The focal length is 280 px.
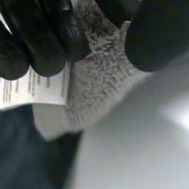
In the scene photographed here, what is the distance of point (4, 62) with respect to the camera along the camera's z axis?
0.364 feet

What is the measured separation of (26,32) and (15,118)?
0.12m

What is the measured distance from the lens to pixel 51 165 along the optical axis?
19.7 cm

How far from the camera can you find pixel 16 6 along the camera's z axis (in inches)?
4.50

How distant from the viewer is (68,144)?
0.21m

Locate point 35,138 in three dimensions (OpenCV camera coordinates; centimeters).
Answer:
(-4.6, 3.4, 21.6)

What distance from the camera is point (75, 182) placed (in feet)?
0.60

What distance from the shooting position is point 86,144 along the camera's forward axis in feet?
0.66

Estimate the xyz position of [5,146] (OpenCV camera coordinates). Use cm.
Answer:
(-6.6, 3.9, 20.6)

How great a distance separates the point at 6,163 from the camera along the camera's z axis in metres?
0.20

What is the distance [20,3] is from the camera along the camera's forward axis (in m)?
0.12

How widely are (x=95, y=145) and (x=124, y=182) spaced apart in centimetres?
3.7
